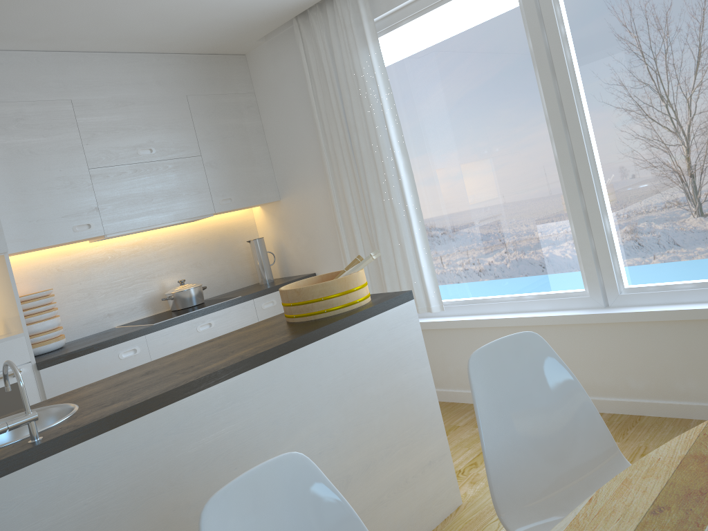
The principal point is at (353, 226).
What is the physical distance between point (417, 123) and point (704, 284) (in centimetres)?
182

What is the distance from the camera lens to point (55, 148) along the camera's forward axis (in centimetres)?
363

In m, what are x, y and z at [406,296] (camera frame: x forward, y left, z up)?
(2.59, -0.22, -0.29)

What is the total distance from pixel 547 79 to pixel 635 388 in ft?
5.35

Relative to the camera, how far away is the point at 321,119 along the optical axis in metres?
4.20

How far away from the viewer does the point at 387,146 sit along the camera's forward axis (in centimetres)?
384

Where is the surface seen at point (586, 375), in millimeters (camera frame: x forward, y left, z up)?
(3250, -1236, -791)

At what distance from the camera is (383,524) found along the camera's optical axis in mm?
2309

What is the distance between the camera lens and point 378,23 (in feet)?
12.6

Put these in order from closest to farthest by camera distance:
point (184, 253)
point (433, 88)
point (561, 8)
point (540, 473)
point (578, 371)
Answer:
point (540, 473), point (561, 8), point (578, 371), point (433, 88), point (184, 253)

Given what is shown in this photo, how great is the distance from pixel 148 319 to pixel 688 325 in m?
3.16

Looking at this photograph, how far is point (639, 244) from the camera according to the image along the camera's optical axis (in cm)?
303

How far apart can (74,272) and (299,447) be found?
2.53m

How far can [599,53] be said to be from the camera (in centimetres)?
299

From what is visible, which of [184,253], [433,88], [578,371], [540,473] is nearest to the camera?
[540,473]

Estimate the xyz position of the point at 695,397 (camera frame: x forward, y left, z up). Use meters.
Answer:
(2.89, -1.61, -0.80)

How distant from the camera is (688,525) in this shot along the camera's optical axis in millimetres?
976

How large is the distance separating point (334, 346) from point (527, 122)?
1.77 m

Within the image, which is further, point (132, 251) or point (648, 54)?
point (132, 251)

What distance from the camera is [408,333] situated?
2.56 metres

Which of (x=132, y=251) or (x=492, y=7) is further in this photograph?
(x=132, y=251)

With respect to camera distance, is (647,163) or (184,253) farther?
(184,253)

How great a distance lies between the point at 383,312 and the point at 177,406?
3.09ft
